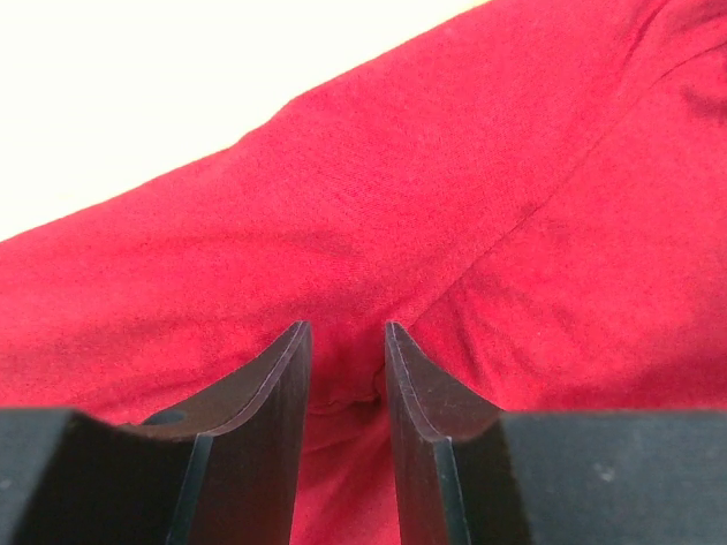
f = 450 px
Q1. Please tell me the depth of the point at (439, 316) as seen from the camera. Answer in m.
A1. Around 0.165 m.

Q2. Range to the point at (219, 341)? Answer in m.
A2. I'd say 0.151 m.

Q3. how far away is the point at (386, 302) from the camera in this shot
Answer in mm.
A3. Looks like 158 mm.

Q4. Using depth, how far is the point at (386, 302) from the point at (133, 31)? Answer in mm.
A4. About 136 mm.

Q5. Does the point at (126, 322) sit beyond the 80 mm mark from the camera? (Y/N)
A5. Y.

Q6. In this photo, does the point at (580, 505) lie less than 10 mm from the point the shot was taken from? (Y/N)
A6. N.

